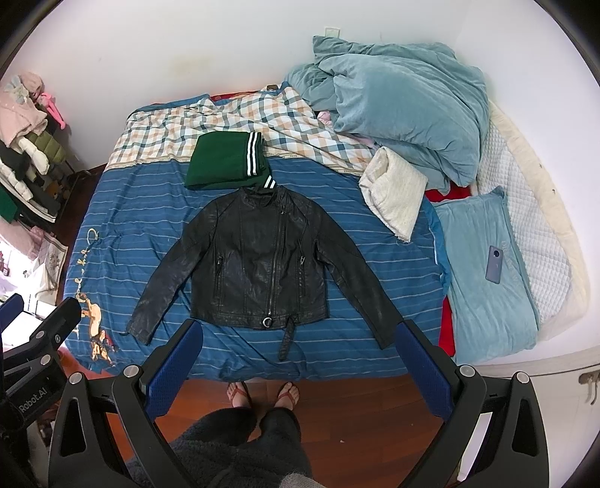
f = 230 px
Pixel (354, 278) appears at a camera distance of 27 in.
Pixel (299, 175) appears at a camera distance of 33 in.
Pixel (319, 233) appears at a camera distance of 29 in.
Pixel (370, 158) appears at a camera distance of 34 in.
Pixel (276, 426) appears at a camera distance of 20 in.
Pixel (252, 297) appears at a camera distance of 25 in.
